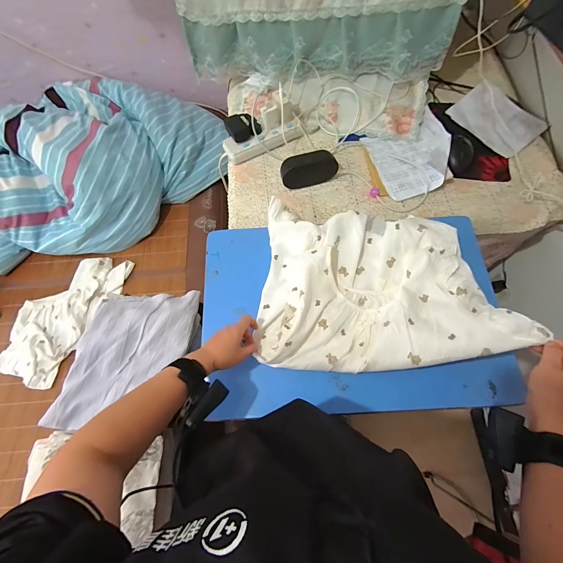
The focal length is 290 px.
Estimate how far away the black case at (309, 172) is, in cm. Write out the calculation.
Endpoints: (281, 176), (337, 162)
Physical span ~ 14.3 cm
Apparent span = sqrt((337 - 281)**2 + (176 - 162)**2) = 58 px
Depth = focal length * physical span / apparent span = 290 * 14.3 / 58 = 71.5 cm
